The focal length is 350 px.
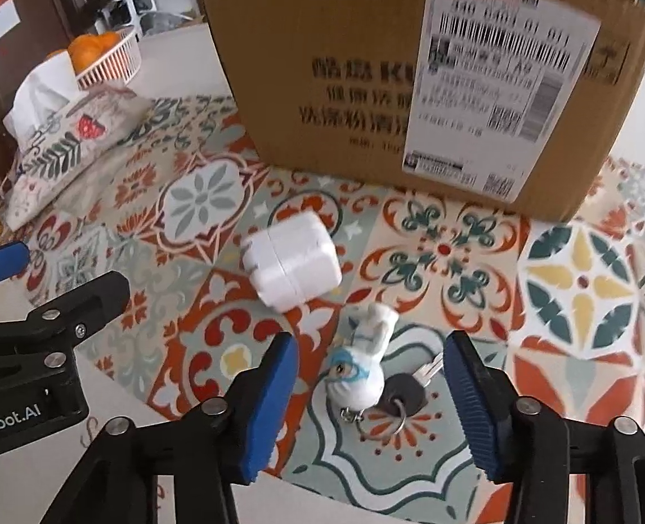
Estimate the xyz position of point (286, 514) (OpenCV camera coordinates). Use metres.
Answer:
(-0.022, 0.123, 0.137)

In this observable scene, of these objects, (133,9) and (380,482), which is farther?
(133,9)

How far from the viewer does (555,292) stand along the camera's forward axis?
168mm

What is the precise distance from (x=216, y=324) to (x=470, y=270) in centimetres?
15.3

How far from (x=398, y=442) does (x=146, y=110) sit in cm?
40.5

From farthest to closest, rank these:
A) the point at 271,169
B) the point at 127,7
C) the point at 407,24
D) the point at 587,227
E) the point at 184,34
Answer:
the point at 127,7, the point at 184,34, the point at 271,169, the point at 587,227, the point at 407,24

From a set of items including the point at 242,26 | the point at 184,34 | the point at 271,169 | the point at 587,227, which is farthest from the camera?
the point at 184,34

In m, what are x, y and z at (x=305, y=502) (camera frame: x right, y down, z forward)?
(-0.012, 0.116, 0.139)

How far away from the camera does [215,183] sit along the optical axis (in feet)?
0.878

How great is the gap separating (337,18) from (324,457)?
210mm

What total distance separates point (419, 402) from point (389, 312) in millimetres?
47

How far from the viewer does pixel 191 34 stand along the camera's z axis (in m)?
0.549

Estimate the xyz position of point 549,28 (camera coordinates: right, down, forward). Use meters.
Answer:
(0.089, -0.096, 0.095)

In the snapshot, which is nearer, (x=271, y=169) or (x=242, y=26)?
(x=242, y=26)

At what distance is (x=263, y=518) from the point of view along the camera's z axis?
137 mm

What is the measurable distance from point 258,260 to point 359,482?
0.381 feet

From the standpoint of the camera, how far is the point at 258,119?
0.723 ft

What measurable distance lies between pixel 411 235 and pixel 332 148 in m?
0.076

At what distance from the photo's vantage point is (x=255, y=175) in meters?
0.263

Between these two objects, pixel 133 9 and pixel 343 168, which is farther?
pixel 133 9

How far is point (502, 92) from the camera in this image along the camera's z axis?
13.3 cm

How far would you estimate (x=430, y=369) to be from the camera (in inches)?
6.38

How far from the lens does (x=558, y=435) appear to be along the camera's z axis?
0.056 m
